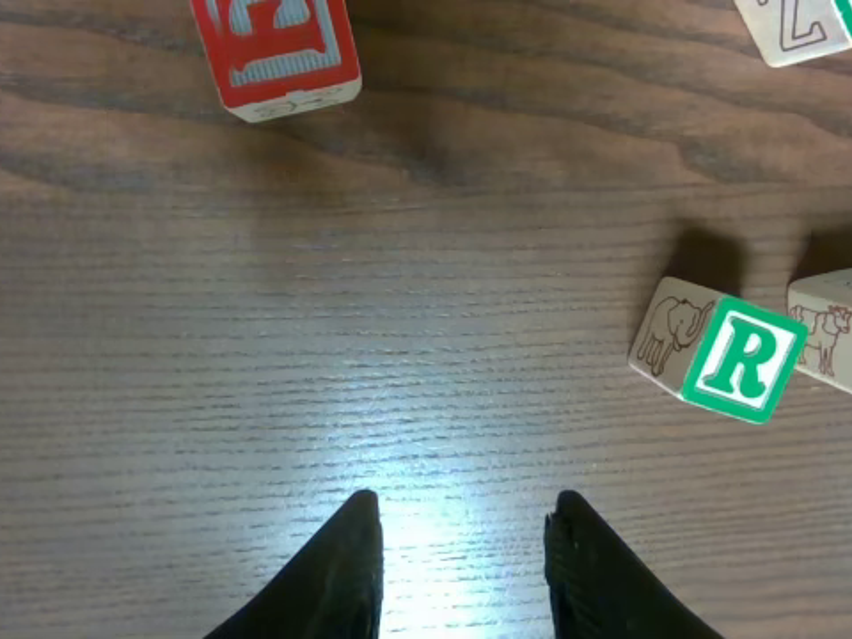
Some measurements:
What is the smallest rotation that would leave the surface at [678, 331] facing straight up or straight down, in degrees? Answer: 89
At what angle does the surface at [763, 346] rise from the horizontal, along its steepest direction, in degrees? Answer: 0
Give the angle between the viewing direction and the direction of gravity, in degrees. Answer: 15
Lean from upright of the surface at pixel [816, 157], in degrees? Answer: 90
